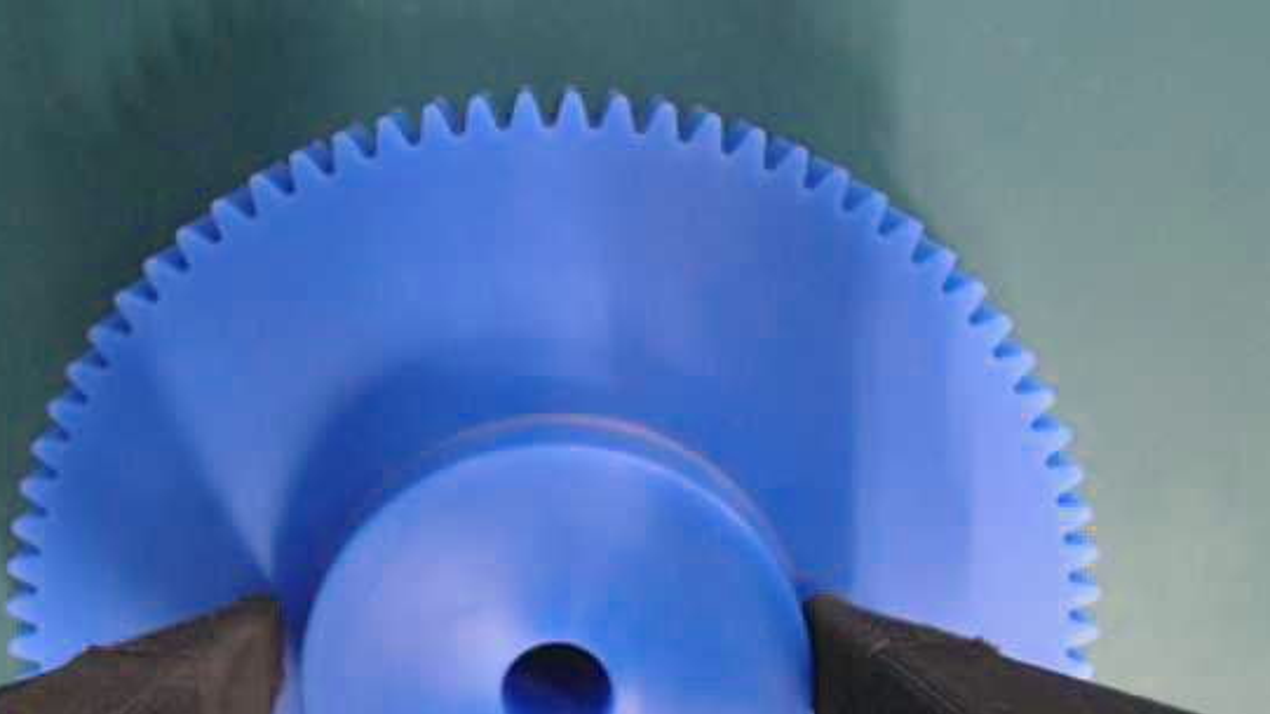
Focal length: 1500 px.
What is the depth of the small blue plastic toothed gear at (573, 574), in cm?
17.3
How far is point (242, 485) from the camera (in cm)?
16.5
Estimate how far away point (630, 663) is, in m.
0.17
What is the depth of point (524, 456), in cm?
15.7
